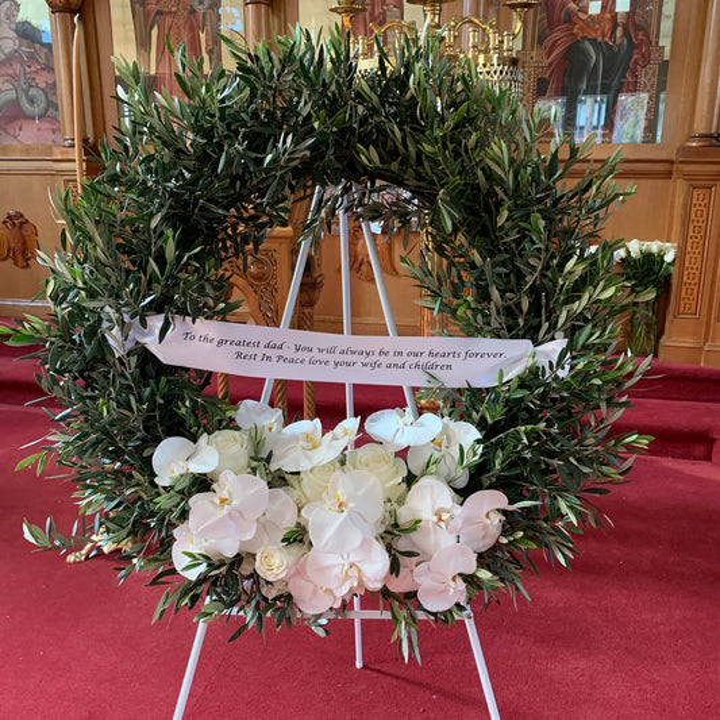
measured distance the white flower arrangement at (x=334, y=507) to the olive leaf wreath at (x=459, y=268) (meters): 0.38
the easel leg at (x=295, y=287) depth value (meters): 1.57
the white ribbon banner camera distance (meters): 1.50
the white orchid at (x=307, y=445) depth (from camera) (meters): 1.44
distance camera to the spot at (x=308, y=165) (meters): 1.51
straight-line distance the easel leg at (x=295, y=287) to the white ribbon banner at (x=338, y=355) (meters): 0.13
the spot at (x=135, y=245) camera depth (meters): 1.45
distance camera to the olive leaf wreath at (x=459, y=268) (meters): 1.52
